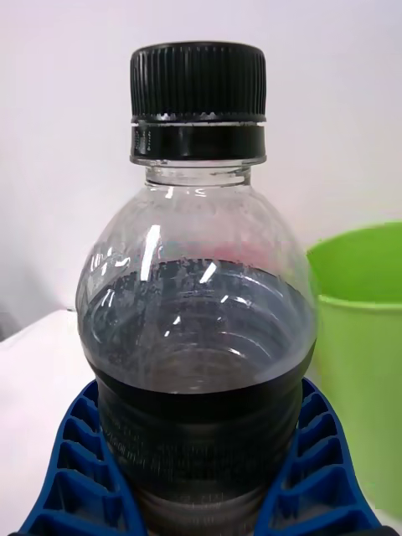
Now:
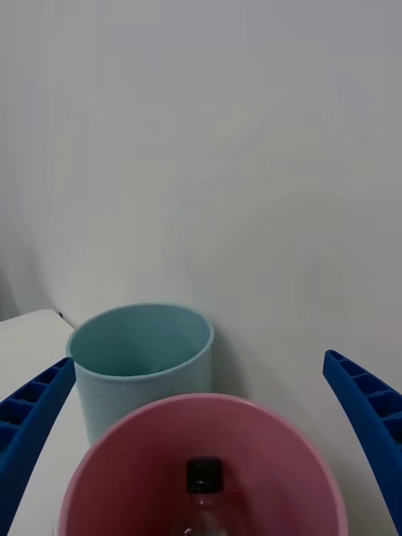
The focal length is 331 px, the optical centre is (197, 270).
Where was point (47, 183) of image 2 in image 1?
[31, 199]
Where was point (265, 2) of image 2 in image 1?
[155, 16]
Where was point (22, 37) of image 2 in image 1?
out of view
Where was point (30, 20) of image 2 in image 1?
out of view
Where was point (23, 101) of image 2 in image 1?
out of view
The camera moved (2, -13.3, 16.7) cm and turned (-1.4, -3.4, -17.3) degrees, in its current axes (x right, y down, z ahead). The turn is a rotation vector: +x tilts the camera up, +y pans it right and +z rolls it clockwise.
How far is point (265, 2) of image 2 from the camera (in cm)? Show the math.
Same point in image 1: (155, 16)
Lens distortion: too large to triangulate
Depth ≈ 26.7 cm
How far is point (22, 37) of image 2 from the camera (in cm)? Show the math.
Same point in image 1: out of view, so can't triangulate
Depth ≈ 60.7 cm
